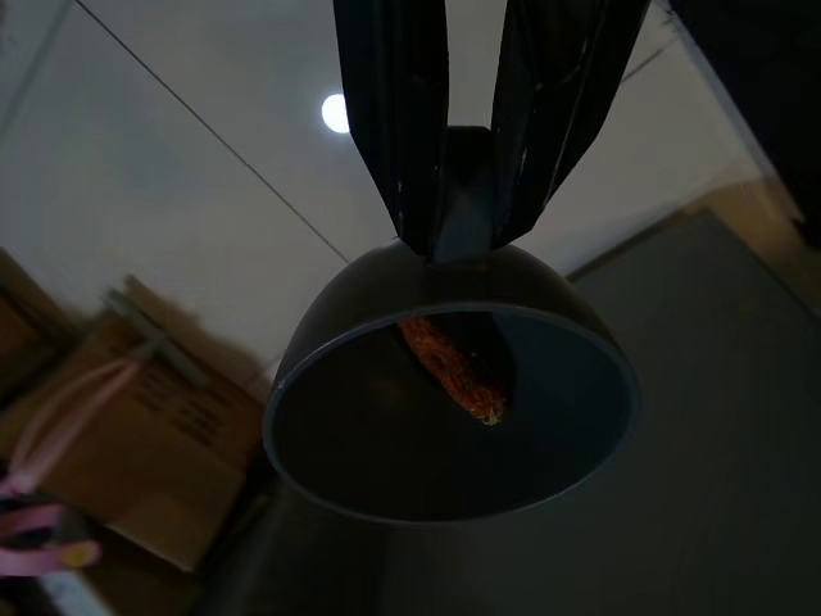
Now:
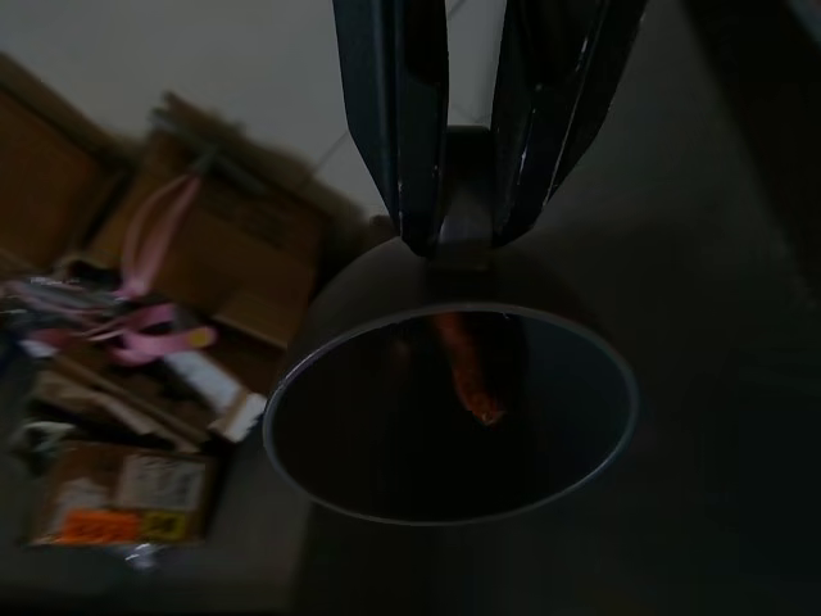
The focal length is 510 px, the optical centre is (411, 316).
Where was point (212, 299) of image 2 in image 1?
[111, 504]
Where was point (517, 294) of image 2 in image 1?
on the gripper
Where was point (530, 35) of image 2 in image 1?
on the gripper
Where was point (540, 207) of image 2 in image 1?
on the gripper
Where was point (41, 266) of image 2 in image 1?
out of view
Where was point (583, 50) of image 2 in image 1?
on the gripper
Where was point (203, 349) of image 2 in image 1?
[80, 570]
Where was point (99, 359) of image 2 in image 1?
out of view
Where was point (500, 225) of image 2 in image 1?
on the gripper
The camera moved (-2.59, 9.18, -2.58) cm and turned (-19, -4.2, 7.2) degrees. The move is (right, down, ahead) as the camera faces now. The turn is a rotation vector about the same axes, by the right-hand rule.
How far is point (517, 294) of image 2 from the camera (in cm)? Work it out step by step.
Same point in image 1: it moves with the camera, so can't triangulate
Depth ~ 10.0 cm
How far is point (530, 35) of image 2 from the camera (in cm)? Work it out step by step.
Same point in image 1: it moves with the camera, so can't triangulate
Depth ~ 6.7 cm
